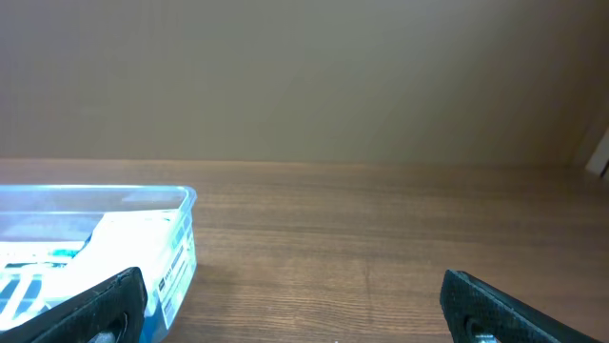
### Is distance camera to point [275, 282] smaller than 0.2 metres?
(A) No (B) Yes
A

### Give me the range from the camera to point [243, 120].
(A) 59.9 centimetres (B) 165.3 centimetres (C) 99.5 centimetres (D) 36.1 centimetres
A

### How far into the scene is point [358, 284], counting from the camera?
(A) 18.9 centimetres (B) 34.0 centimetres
B

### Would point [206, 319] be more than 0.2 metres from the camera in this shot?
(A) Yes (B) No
A

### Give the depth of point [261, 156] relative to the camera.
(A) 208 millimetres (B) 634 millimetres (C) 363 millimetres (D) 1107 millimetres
B

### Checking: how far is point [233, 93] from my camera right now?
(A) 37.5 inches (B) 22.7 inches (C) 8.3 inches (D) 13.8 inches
B

